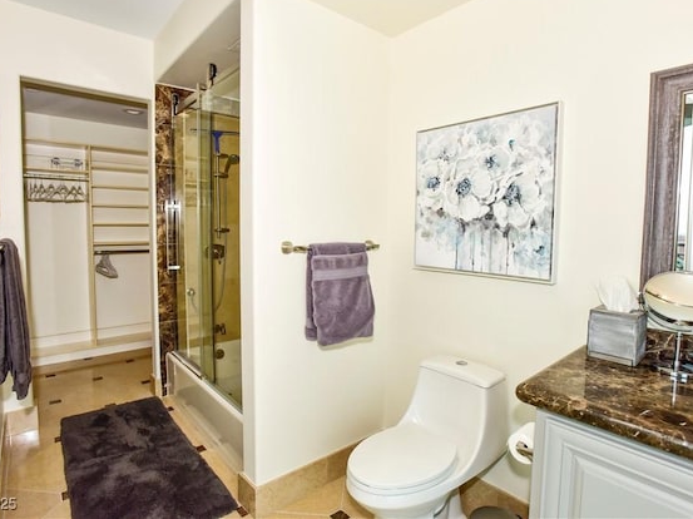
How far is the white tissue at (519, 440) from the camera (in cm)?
146.8
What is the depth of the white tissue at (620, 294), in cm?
139.2
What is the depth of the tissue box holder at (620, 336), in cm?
133.6
